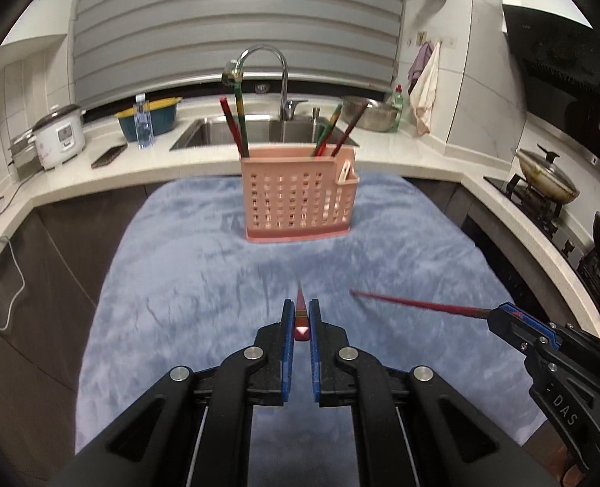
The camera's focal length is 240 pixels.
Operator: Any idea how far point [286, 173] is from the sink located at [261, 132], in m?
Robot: 0.749
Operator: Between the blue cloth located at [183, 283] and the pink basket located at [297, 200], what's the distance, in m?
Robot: 0.211
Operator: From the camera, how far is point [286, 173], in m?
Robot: 0.331
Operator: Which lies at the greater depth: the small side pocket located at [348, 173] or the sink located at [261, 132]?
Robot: sink
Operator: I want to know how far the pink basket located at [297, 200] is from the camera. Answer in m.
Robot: 0.364
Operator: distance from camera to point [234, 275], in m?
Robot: 0.342
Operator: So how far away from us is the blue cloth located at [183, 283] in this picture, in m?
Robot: 0.320
